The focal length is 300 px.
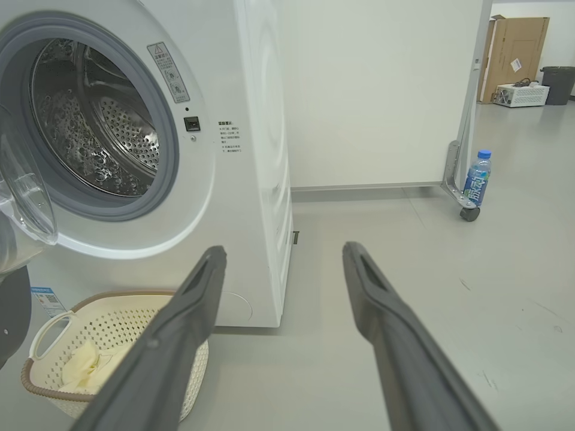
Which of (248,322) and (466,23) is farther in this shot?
(466,23)

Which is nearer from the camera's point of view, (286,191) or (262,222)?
(262,222)

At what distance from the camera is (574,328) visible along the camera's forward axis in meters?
0.607

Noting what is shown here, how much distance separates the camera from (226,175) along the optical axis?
1.528ft

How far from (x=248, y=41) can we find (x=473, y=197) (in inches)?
38.71

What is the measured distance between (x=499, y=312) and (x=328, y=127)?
2.410ft

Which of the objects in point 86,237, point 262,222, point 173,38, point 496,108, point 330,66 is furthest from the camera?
point 496,108

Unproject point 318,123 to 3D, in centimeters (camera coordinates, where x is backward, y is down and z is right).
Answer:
(-104.0, -32.4, 10.9)

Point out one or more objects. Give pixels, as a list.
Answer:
- basket [44, 384]

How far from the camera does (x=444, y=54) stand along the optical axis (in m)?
0.913

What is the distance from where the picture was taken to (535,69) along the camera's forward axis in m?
2.396

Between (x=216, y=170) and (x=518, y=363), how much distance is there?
2.170ft

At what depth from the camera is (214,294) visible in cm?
9.3

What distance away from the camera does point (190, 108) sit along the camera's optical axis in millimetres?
434

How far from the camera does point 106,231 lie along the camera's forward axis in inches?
22.56

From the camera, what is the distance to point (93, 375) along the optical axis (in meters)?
0.529

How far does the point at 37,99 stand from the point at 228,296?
515mm

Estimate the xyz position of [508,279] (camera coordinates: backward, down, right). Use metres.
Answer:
(-0.752, 0.163, 0.563)
